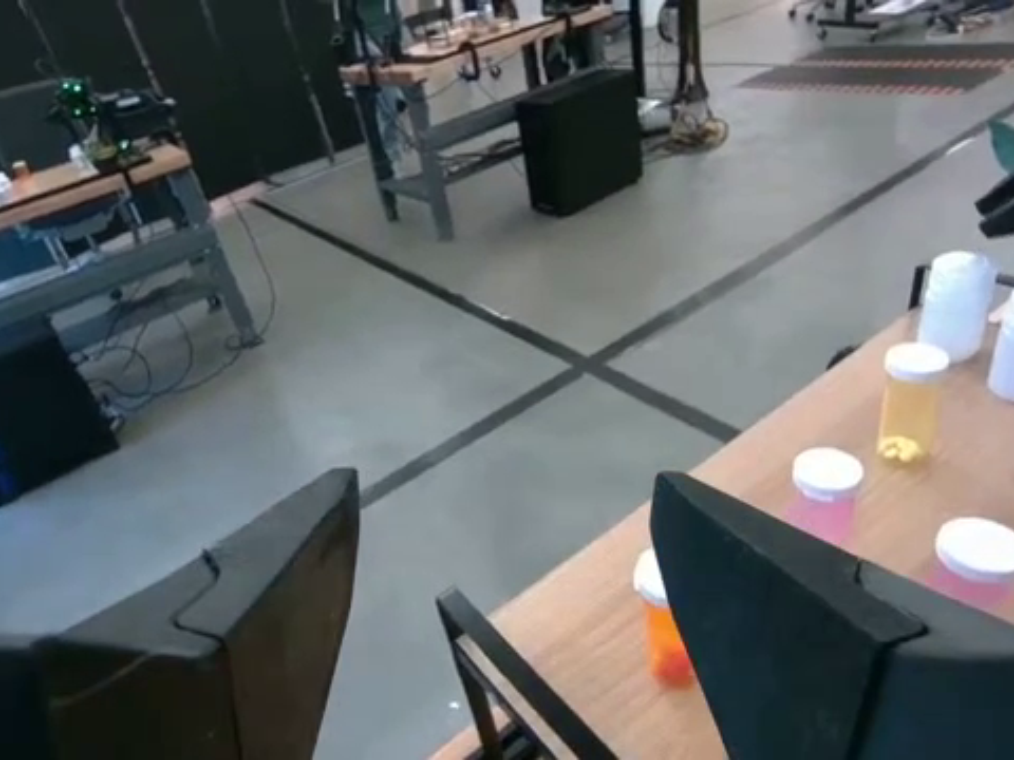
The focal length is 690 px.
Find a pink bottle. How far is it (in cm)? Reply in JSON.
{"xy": [829, 471], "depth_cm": 28.7}
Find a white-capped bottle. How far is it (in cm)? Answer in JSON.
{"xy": [962, 281], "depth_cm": 39.2}
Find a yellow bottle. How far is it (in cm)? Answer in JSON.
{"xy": [913, 359], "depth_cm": 33.8}
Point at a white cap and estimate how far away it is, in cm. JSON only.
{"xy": [981, 547], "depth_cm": 24.1}
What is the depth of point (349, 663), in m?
1.534
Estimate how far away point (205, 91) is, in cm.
442.7
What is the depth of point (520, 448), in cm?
204.3
